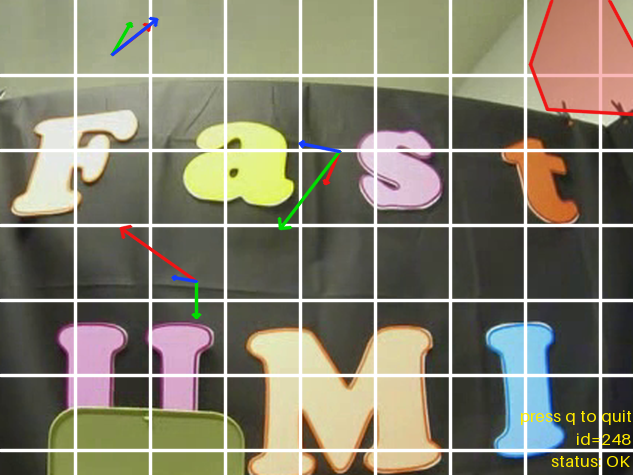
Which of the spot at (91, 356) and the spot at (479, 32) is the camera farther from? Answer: The spot at (479, 32).
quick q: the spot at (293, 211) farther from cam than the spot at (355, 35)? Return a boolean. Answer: False
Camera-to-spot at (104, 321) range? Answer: Roughly 0.775 meters.
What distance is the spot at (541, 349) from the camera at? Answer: Roughly 0.831 meters.
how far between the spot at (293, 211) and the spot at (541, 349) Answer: Roughly 0.582 meters.
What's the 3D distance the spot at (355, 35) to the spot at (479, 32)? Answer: Roughly 0.648 meters.
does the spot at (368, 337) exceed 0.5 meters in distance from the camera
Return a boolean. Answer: True
